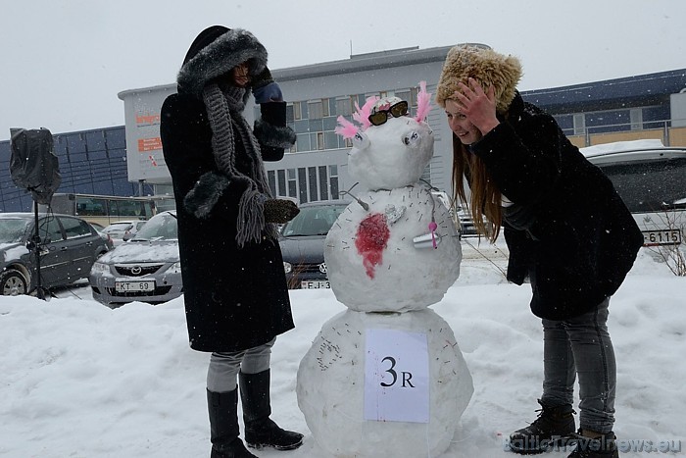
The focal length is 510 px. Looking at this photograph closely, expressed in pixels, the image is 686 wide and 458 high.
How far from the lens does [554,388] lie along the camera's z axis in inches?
93.8

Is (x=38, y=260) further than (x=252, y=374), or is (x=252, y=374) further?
(x=38, y=260)

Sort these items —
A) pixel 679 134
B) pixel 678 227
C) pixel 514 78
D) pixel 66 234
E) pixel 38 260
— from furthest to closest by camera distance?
pixel 679 134 → pixel 66 234 → pixel 38 260 → pixel 678 227 → pixel 514 78

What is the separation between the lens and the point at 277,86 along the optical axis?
2406 millimetres

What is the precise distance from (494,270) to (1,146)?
41452mm

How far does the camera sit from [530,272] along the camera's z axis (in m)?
2.22

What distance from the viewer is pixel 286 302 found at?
237 centimetres

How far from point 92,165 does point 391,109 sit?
125ft

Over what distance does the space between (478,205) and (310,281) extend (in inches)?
147

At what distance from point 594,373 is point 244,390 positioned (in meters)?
1.53

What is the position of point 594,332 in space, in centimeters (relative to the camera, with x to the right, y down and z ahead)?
(100, 41, 203)

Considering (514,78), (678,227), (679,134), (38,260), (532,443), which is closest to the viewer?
(514,78)

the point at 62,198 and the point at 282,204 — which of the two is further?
the point at 62,198

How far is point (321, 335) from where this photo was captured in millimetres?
2195

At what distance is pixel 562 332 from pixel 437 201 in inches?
35.4

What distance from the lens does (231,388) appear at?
7.26 feet

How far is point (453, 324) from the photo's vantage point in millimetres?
3393

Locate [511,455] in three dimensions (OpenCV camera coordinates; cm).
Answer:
(74, 99, 223)

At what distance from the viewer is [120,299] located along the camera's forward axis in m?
6.62

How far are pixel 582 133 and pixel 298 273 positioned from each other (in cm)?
2027

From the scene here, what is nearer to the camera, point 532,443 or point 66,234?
point 532,443

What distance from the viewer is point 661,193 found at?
17.0 feet

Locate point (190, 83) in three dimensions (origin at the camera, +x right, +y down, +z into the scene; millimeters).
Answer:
(-626, -596, 2090)
